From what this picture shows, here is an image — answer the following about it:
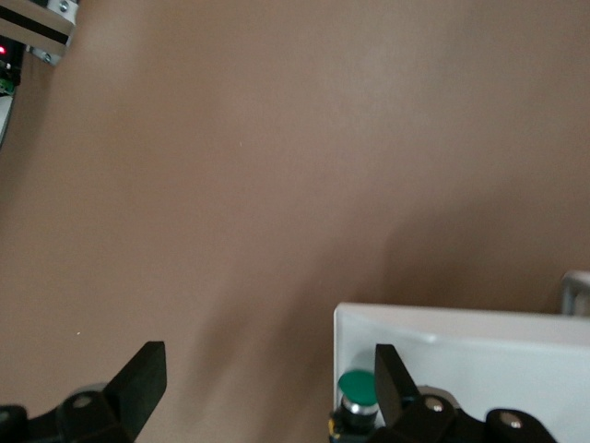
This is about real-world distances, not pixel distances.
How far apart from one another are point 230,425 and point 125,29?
46.8 cm

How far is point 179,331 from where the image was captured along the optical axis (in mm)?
423

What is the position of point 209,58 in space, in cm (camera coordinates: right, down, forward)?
(-9.1, -17.1, 37.0)

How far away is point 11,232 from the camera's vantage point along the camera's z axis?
18.09 inches

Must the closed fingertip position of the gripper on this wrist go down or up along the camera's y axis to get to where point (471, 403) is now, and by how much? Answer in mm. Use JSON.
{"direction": "down", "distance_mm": 87}

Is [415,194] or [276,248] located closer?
[415,194]

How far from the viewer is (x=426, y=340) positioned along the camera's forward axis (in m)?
0.235

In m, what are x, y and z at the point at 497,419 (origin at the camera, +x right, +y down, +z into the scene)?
(0.055, 0.054, 0.097)

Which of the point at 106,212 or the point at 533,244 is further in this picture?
the point at 106,212

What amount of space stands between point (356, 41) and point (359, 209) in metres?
0.160

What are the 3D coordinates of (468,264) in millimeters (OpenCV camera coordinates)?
(165, 40, 341)

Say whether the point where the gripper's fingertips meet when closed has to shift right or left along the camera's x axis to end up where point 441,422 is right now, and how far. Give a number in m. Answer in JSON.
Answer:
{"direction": "right", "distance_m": 0.050}

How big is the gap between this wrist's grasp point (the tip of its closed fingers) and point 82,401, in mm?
79

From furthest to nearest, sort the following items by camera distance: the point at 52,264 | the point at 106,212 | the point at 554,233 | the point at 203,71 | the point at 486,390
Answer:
the point at 52,264 → the point at 106,212 → the point at 203,71 → the point at 554,233 → the point at 486,390

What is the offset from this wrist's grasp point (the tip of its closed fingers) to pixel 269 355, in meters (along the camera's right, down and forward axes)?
(-0.020, 0.090, 0.237)

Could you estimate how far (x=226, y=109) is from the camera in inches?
14.71

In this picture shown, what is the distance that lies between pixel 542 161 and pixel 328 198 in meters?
0.195

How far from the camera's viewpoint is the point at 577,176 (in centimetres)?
31.1

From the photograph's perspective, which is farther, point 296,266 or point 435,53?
point 296,266

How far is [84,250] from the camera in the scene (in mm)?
438

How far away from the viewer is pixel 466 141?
1.073 ft

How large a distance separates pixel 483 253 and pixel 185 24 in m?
0.379

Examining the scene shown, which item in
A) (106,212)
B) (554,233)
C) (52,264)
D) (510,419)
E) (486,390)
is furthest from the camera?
(52,264)

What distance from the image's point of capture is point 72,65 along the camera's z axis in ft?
1.333

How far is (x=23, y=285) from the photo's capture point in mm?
468

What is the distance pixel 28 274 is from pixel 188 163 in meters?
0.278

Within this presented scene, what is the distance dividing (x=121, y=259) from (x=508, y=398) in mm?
418
